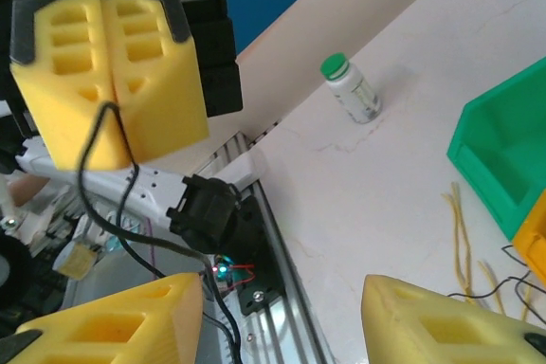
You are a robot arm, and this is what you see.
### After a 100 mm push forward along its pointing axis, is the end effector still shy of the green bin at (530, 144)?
yes

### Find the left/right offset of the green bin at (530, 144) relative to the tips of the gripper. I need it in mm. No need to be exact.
Close to 256 mm to the right.

